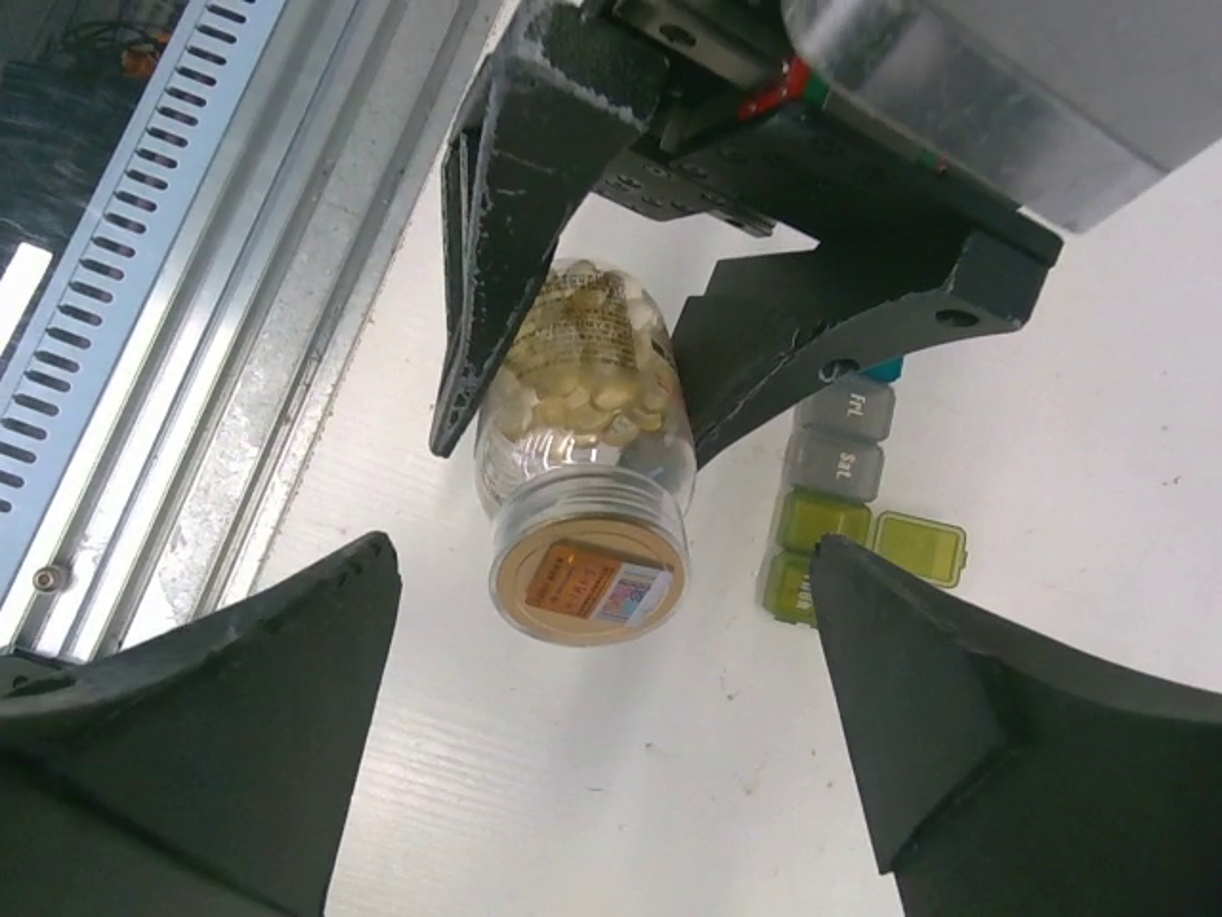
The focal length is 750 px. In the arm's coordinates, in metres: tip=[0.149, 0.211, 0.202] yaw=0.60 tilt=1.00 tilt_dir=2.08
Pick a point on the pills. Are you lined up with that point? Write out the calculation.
Pills: at (583, 373)
Where the gripper would land if lowered vertically: (606, 551)
Offset right in the image ≈ -0.004 m
Offset up in the image ≈ 0.038 m
Image right, in the arm's axes = (cos(yaw), sin(yaw)) = (cos(0.60), sin(0.60)) = (0.825, 0.565)
Image up, in the arm's axes = (-sin(yaw), cos(yaw)) = (-0.565, 0.825)
Move = offset right * image right + offset up * image up = -0.004 * (0.825, 0.565) + 0.038 * (-0.565, 0.825) = (-0.025, 0.029) m
Goal = tip + move = (0.149, 0.211) + (-0.025, 0.029) = (0.124, 0.240) m
Distance to move = sqrt((-0.025)^2 + 0.029^2) = 0.038 m
Lined up (within 0.02 m)? 0.038 >= 0.02, so no
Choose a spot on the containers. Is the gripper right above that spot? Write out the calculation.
Containers: at (827, 469)
Where the gripper would land if lowered vertically: (606, 551)
Offset right in the image ≈ 0.121 m
Offset up in the image ≈ 0.036 m
Image right, in the arm's axes = (cos(yaw), sin(yaw)) = (cos(0.60), sin(0.60)) = (0.825, 0.565)
Image up, in the arm's axes = (-sin(yaw), cos(yaw)) = (-0.565, 0.825)
Move = offset right * image right + offset up * image up = 0.121 * (0.825, 0.565) + 0.036 * (-0.565, 0.825) = (0.079, 0.098) m
Goal = tip + move = (0.149, 0.211) + (0.079, 0.098) = (0.228, 0.309) m
Distance to move = sqrt(0.079^2 + 0.098^2) = 0.126 m
Lined up (within 0.02 m)? 0.126 >= 0.02, so no
